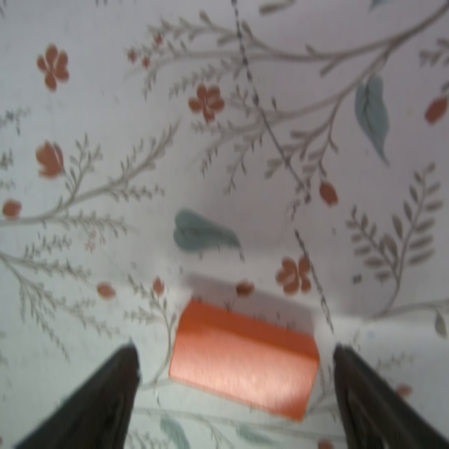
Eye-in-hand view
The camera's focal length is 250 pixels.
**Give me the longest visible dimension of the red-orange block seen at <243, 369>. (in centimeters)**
My estimate is 6.0 cm.

